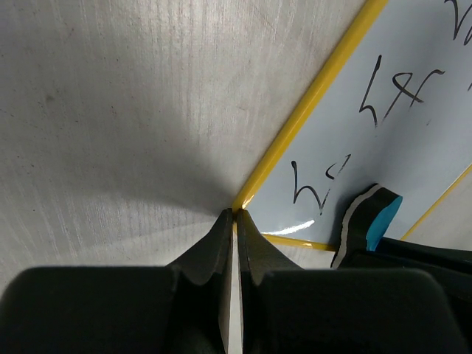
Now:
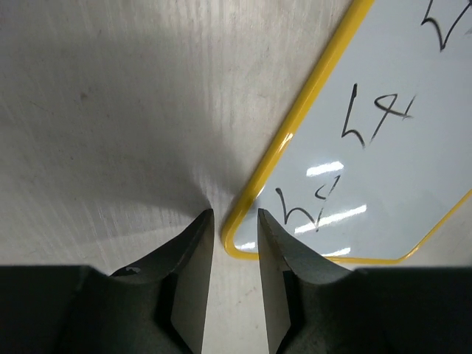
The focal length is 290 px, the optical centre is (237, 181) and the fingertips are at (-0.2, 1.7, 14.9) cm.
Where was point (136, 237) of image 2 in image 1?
[101, 251]
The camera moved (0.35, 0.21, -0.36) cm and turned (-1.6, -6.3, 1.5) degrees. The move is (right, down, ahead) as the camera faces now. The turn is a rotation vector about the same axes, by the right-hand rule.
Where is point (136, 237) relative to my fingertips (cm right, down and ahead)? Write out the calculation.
In image 1: (101, 251)
Lens distortion: small
Corrected for the turn = (101, 251) rotated by (1.6, 6.3, -1.5) degrees = (140, 243)
Disparity in y = 243 - 237 = 6 px, too small to triangulate
Estimated depth ≈ 13.9 cm
Right of the camera = (x - centre x) × depth / focal length = (136 - 237) × 13.9 / 290 = -4.8 cm
Down from the camera = (y - centre y) × depth / focal length = (237 - 181) × 13.9 / 290 = 2.7 cm
From the fingertips = (right, down, depth) - fingertips = (-4.8, 2.7, 13.9) - (-0.2, 1.7, 14.9) = (-4.6, 1.0, -1.0) cm
Between the fingers? maybe
